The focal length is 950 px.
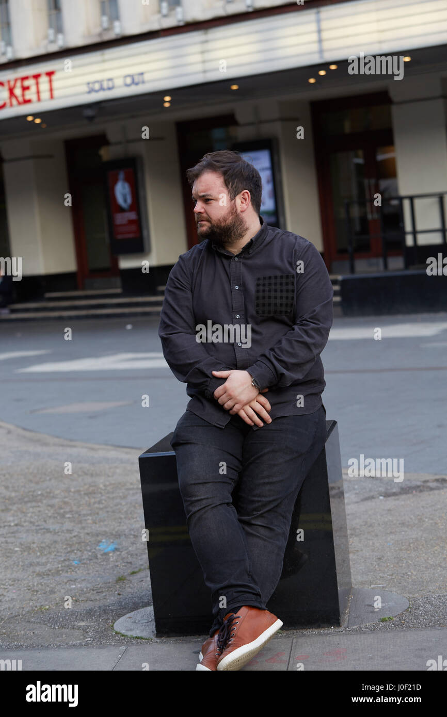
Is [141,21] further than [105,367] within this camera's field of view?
Yes

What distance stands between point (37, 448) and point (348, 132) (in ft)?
41.9

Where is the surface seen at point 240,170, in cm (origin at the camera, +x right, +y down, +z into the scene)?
(7, -75, 380)

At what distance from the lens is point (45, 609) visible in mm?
4379

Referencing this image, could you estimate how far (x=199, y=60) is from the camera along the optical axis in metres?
15.6

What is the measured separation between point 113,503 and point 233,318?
2697 mm

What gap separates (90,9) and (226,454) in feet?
53.3

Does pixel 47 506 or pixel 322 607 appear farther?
pixel 47 506

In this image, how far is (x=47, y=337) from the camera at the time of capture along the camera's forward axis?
17.6 m

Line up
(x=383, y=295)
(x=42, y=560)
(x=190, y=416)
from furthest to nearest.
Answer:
(x=383, y=295) > (x=42, y=560) > (x=190, y=416)

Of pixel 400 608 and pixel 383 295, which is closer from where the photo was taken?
pixel 400 608

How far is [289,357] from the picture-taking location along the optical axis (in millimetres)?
3619

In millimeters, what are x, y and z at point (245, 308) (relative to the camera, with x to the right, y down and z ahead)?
(87, -200, 3760)

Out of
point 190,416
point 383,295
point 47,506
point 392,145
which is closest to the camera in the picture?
point 190,416

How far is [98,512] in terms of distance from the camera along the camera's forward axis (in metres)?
5.91

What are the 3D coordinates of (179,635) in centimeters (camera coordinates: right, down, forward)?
(-18, 112, 383)

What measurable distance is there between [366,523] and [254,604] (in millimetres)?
1989

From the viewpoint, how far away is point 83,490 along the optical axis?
648cm

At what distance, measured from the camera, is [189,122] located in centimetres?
2081

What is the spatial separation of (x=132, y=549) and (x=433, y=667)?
7.58 feet

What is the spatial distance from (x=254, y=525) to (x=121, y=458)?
3940 mm

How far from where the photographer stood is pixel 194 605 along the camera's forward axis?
380 cm

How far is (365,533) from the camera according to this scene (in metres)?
5.06
